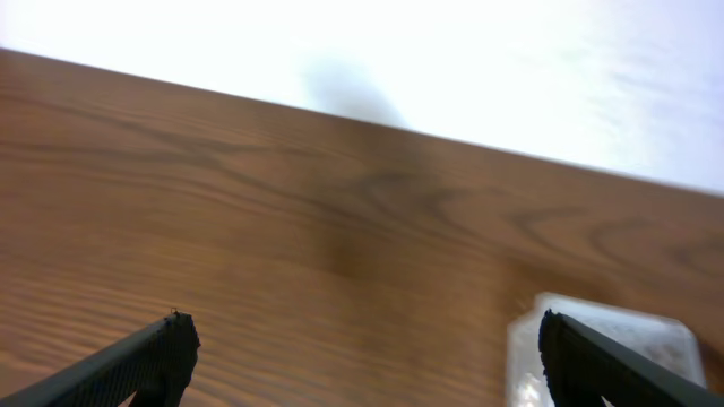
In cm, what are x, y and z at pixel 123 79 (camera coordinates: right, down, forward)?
(-32.4, -16.8, 48.9)

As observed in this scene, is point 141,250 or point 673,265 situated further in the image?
point 673,265

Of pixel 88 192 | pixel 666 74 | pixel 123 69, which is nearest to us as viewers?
pixel 666 74

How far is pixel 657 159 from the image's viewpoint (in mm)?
451

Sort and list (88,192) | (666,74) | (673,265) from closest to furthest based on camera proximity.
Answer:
(666,74) < (88,192) < (673,265)

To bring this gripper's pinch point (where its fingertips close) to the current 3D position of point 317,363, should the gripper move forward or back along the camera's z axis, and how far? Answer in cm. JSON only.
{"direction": "forward", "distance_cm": 25.6}

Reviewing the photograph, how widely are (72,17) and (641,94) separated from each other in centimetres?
64.3

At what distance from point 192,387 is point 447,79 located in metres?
0.396

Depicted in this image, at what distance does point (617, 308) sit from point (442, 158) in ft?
0.859

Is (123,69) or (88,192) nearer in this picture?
(88,192)

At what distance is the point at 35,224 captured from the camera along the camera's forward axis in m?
0.386

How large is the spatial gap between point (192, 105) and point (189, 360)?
18.04 inches

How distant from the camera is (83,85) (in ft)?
1.567

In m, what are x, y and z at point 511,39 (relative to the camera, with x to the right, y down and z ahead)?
(0.139, -0.156, 0.344)

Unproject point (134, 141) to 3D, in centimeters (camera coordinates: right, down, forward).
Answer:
(-28.2, -7.7, 44.6)

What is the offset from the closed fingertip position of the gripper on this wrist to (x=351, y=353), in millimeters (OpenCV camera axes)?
(-12, 112, 263)

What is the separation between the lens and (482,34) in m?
0.346

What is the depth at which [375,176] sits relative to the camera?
0.455 m

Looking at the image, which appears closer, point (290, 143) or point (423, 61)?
point (423, 61)

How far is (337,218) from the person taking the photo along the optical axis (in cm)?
42.4

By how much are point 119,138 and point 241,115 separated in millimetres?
147

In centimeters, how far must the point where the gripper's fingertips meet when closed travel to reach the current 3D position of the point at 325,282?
30.0

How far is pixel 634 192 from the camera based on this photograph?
48.4 centimetres

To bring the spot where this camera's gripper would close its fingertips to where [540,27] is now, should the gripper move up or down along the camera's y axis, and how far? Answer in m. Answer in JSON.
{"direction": "up", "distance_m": 0.194}

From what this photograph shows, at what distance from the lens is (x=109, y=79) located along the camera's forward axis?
48.7cm

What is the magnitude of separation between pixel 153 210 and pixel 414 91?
0.324m

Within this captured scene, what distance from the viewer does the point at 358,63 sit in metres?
0.406
